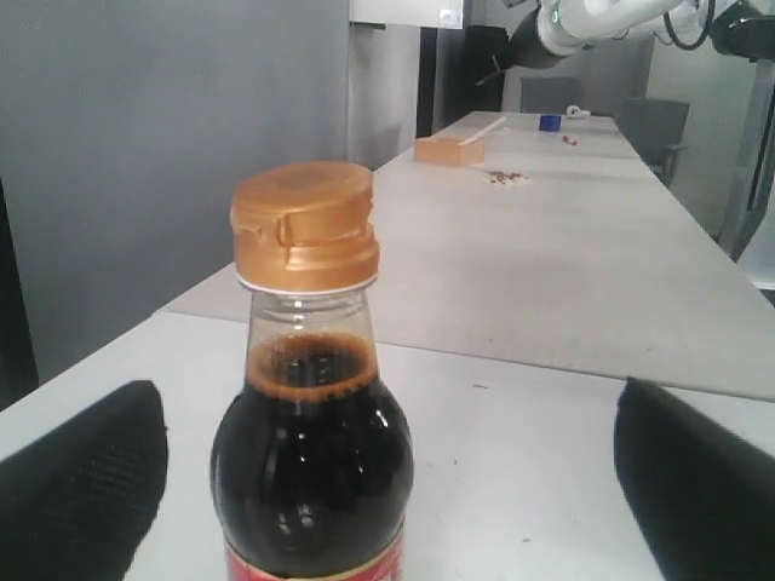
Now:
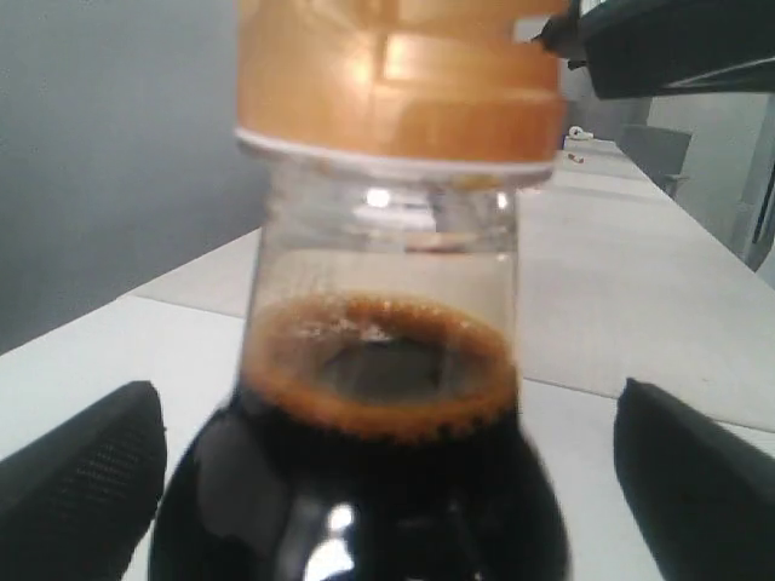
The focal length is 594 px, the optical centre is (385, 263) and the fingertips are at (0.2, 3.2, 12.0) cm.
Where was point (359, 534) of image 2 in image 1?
[304, 443]
